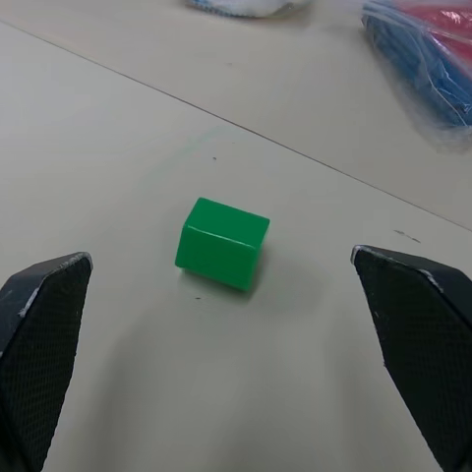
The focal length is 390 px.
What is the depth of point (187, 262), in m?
0.143
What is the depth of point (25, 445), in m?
0.063
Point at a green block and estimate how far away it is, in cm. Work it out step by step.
Position in the image: (220, 243)
Opposite edges: (181, 230), (257, 255)
Size in the image = √((257 - 181)² + (255 - 230)²) = 80 px
Real size ≈ 2.8 cm
Distance from the camera = focal length × real size / size in the image = 390 × 2.8 / 80 = 13.7 cm
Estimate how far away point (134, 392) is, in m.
0.115
